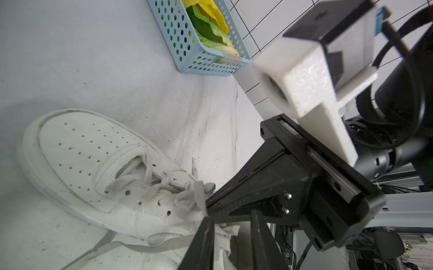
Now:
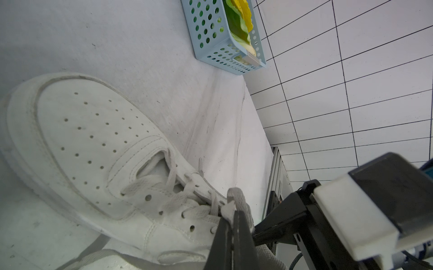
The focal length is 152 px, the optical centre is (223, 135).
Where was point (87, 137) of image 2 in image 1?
[76, 153]
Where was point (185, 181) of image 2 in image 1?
[162, 177]
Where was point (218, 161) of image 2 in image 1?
[215, 159]
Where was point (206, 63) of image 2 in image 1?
[190, 73]
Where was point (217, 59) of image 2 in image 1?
[199, 67]
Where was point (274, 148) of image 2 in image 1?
hidden
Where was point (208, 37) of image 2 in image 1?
[184, 50]
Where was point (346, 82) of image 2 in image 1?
hidden
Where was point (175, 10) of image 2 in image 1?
[153, 34]
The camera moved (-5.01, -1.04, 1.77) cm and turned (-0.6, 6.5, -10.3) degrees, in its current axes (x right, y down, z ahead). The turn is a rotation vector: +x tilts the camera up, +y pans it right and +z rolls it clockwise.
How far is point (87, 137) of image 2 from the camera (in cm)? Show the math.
In image 1: (76, 153)
Lens distortion: small
Corrected for the turn = (76, 153) rotated by (0.6, -6.5, 10.3) degrees = (38, 122)
Disparity in x = 38 − 87 = -49 px
Pixels from centre = 38 − 223 = -185 px
Depth = (focal length × move right − pixels from centre × move ahead) / disparity = (152 × (-5.01) − (-185) × 1.77) / (-49) = (-761.52 − (-327.45)) / (-49) = -434.07 / (-49) = 8.9 cm
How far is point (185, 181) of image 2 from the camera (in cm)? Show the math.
In image 1: (162, 177)
Lens distortion: small
Corrected for the turn = (162, 177) rotated by (0.6, -6.5, 10.3) degrees = (134, 164)
Disparity in x = 134 − 185 = -51 px
Pixels from centre = 134 − 223 = -89 px
Depth = (focal length × move right − pixels from centre × move ahead) / disparity = (152 × (-5.01) − (-89) × 1.77) / (-51) = (-761.52 − (-157.53)) / (-51) = -603.99 / (-51) = 11.8 cm
